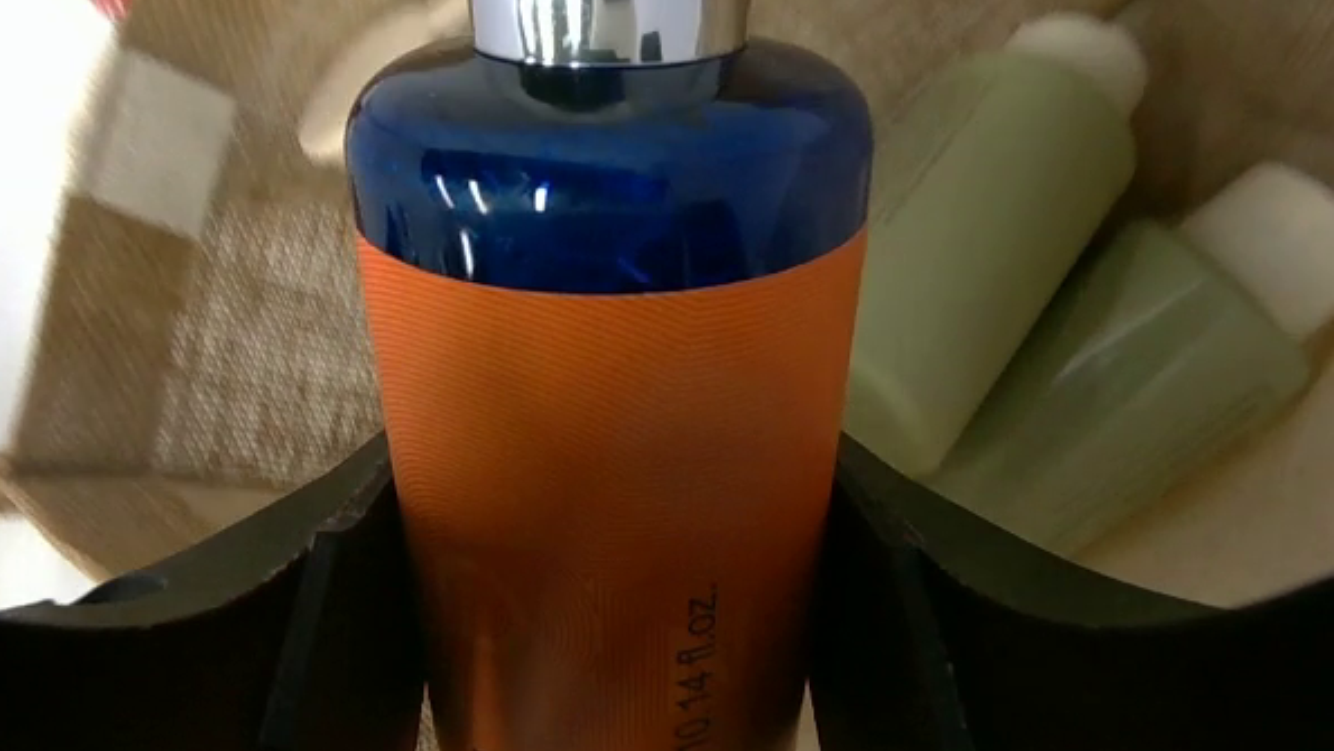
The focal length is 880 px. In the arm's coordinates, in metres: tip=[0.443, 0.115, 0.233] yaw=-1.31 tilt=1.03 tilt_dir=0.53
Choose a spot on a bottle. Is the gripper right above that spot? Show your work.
Bottle: at (617, 436)
Spot straight below the gripper: (615, 424)
Gap right in the image ~ 0.028 m
Gap up in the image ~ 0.001 m
Image right, in the arm's axes = (cos(yaw), sin(yaw)) = (cos(-1.31), sin(-1.31)) = (0.258, -0.966)
Image up, in the arm's axes = (-sin(yaw), cos(yaw)) = (0.966, 0.258)
Move = gap right * image right + gap up * image up = 0.028 * (0.258, -0.966) + 0.001 * (0.966, 0.258) = (0.008, -0.027) m
Target = tip + move = (0.443, 0.115) + (0.008, -0.027) = (0.451, 0.088) m
Distance to move = sqrt(0.008**2 + (-0.027)**2) = 0.028 m
Lined up (within 0.02 m)? 0.028 >= 0.02, so no
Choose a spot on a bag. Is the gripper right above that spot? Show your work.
Bag: at (236, 323)
Spot straight below the gripper: (615, 424)
Gap right in the image ~ -0.102 m
Gap up in the image ~ 0.023 m
Image right, in the arm's axes = (cos(yaw), sin(yaw)) = (cos(-1.31), sin(-1.31)) = (0.258, -0.966)
Image up, in the arm's axes = (-sin(yaw), cos(yaw)) = (0.966, 0.258)
Move = gap right * image right + gap up * image up = -0.102 * (0.258, -0.966) + 0.023 * (0.966, 0.258) = (-0.004, 0.104) m
Target = tip + move = (0.443, 0.115) + (-0.004, 0.104) = (0.439, 0.219) m
Distance to move = sqrt((-0.004)**2 + 0.104**2) = 0.104 m
Lined up (within 0.02 m)? 0.104 >= 0.02, so no
